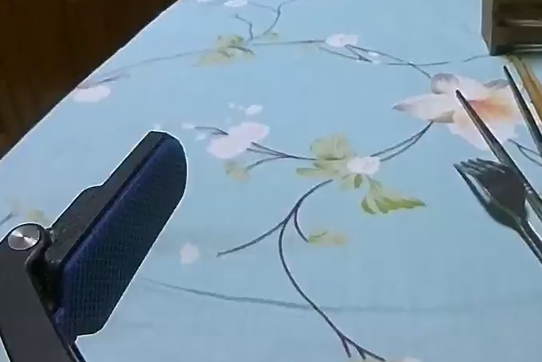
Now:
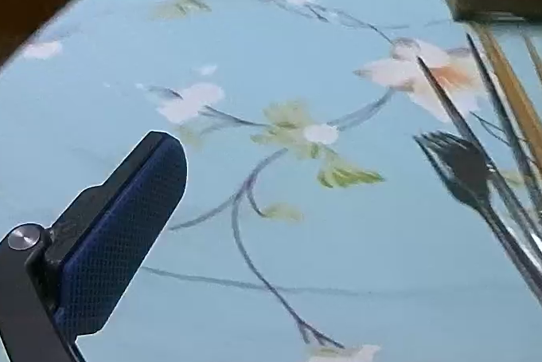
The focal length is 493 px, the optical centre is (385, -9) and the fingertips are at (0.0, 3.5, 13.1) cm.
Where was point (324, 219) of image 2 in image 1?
[367, 243]
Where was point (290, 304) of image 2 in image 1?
[334, 321]
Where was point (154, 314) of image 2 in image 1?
[197, 331]
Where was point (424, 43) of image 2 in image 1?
[463, 77]
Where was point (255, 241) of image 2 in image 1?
[300, 264]
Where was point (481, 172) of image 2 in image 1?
[519, 194]
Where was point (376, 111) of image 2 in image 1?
[417, 142]
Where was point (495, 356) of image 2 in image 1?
out of view
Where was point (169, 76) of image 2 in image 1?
[215, 116]
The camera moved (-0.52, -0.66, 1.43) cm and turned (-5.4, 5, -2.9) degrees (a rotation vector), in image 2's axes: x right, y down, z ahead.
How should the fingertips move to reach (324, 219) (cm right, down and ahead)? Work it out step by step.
Match in image 1: (367, 243)
Lens distortion: too large to triangulate
Estimated depth: about 21.8 cm
Right of the camera: about -2.9 cm
Down from the camera: about 10.9 cm
Offset = (right, down, depth) - fingertips = (-2.9, 10.9, 21.8) - (0.0, 3.5, 13.1) = (-2.9, 7.4, 8.7) cm
Would the fingertips close on that exact spot? no
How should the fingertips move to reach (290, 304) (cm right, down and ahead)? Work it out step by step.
Match in image 1: (334, 321)
Lens distortion: too large to triangulate
Estimated depth: about 17.0 cm
Right of the camera: about -3.9 cm
Down from the camera: about 12.8 cm
Offset = (right, down, depth) - fingertips = (-3.9, 12.8, 17.0) - (0.0, 3.5, 13.1) = (-3.9, 9.3, 3.9) cm
Would the fingertips close on that exact spot? no
